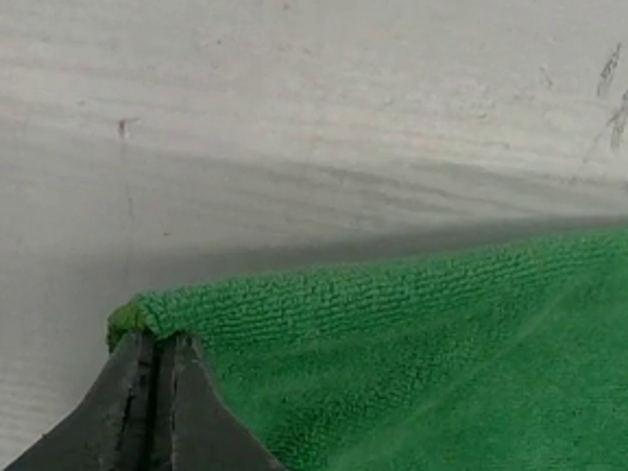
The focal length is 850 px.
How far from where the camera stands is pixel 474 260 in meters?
0.199

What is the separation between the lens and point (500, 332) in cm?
20.9

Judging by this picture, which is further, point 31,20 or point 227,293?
point 31,20

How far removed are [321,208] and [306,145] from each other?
0.052 ft

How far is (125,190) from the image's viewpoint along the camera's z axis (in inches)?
7.90

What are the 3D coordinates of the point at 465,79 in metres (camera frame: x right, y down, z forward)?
(0.037, -0.039, 0.214)

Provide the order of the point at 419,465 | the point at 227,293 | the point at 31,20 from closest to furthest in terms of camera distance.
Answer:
the point at 227,293, the point at 31,20, the point at 419,465

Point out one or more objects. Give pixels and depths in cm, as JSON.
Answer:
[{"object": "towel", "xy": [548, 373], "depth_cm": 21.8}]

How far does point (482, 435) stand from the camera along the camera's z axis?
0.713ft

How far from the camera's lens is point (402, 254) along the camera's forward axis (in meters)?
0.215

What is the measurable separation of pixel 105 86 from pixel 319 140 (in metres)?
0.053

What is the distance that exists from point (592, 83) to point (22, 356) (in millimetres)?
156

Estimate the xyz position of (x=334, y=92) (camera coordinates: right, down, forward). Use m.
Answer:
(0.005, -0.035, 0.208)

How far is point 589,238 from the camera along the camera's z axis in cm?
21.3

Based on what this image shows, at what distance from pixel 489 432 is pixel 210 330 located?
8.7 cm

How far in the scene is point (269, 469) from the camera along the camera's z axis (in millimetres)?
88

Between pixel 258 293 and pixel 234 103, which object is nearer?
pixel 258 293

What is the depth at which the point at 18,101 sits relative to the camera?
0.637 ft
